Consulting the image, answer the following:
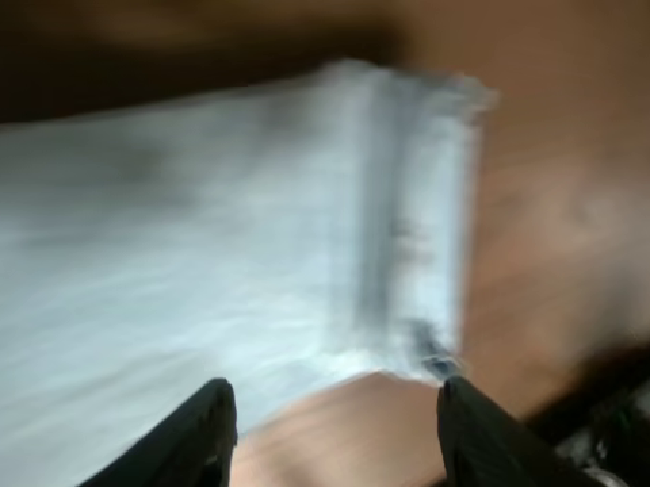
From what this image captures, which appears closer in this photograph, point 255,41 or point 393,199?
point 255,41

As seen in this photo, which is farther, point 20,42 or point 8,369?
point 8,369

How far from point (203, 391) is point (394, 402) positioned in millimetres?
223

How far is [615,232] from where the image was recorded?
330 mm

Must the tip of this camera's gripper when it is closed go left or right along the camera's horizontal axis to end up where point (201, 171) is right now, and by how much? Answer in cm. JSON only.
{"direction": "left", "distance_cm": 5.3}

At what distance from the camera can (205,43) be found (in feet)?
0.576

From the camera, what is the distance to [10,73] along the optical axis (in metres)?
0.154

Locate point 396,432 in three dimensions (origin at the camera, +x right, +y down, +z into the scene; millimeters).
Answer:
(48, 127, 293)

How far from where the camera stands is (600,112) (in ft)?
0.931

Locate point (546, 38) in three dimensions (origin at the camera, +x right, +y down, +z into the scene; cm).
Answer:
(12.6, -11.7, 24.6)

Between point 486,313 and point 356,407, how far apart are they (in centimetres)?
10.8

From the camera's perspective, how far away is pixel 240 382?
0.734 ft

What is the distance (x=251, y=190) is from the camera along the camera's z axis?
0.191 metres

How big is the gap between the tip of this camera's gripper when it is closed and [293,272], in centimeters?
11.9

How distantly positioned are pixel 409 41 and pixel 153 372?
198mm

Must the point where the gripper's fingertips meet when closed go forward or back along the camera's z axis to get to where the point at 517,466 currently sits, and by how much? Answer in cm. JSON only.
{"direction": "back", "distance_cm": 3.5}

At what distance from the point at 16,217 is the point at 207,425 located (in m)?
0.131

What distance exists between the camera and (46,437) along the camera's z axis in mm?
196

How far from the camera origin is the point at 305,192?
19.9 cm

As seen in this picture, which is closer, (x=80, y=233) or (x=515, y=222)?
(x=80, y=233)

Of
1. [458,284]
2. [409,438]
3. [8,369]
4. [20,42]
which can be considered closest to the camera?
[20,42]

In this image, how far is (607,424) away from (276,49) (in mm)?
386

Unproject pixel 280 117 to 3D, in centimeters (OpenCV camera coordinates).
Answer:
(-1.9, -5.4, 18.8)

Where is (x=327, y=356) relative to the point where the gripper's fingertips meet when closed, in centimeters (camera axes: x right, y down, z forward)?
(-0.1, 2.6, 13.9)

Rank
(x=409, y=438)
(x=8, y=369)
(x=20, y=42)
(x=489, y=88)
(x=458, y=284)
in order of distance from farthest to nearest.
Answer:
1. (x=409, y=438)
2. (x=458, y=284)
3. (x=489, y=88)
4. (x=8, y=369)
5. (x=20, y=42)

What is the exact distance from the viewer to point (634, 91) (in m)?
0.291

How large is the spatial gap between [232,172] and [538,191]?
201 millimetres
